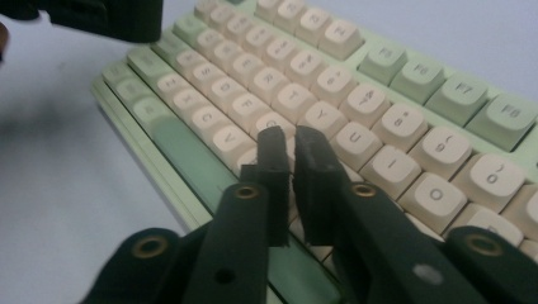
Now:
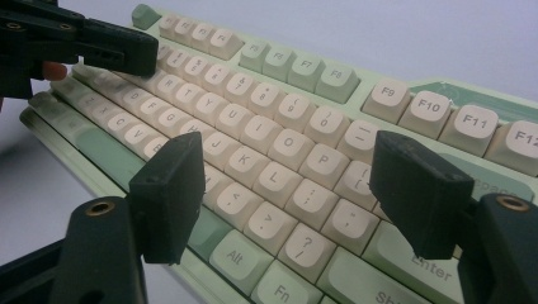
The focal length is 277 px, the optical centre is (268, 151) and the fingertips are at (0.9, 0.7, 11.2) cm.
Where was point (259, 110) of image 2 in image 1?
[391, 139]
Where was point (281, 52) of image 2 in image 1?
[424, 65]
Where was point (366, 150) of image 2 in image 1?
out of view
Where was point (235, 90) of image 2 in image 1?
[359, 106]
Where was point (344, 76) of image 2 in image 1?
[525, 117]
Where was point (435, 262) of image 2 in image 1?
out of view
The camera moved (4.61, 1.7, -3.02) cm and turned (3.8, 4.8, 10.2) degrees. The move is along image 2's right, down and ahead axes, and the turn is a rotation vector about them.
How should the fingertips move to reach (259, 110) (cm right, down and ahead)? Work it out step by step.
Same point in image 1: (391, 139)
Lens distortion: small
Corrected for the turn = (391, 139) rotated by (-3.8, -4.8, -10.2) degrees = (362, 139)
Parallax in x = 362 - 259 = 103 px
Pixels from centre = 362 - 268 = 94 px
Depth = (focal length * move right - pixels from centre * move ahead) / parallax = (277 * 4.61 - 94 * (-3.02)) / 103 = (1276.97 - (-283.88)) / 103 = 1560.85 / 103 = 15.2 cm
Right of the camera = (x - centre x) * depth / focal length = (259 - 268) * 15.2 / 277 = -0.5 cm
Down from the camera = (y - centre y) * depth / focal length = (110 - 151) * 15.2 / 277 = -2.2 cm
Offset = (right, down, depth) - fingertips = (-0.5, -2.2, 15.2) - (0.9, 0.7, 11.2) = (-1.4, -2.9, 4.0) cm
If I closed now, would that point be between the fingertips? no
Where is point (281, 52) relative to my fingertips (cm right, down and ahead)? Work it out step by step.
Same point in image 1: (424, 65)
Lens distortion: small
Corrected for the turn = (424, 65) rotated by (-3.8, -4.8, -10.2) degrees = (377, 65)
Parallax in x = 377 - 281 = 96 px
Pixels from centre = 377 - 268 = 109 px
Depth = (focal length * move right - pixels from centre * move ahead) / parallax = (277 * 4.61 - 109 * (-3.02)) / 96 = (1276.97 - (-329.18)) / 96 = 1606.15 / 96 = 16.7 cm
Right of the camera = (x - centre x) * depth / focal length = (281 - 268) * 16.7 / 277 = 0.8 cm
Down from the camera = (y - centre y) * depth / focal length = (52 - 151) * 16.7 / 277 = -6.0 cm
Offset = (right, down, depth) - fingertips = (0.8, -6.0, 16.7) - (0.9, 0.7, 11.2) = (-0.1, -6.7, 5.5) cm
If I closed now, would that point be between the fingertips? no
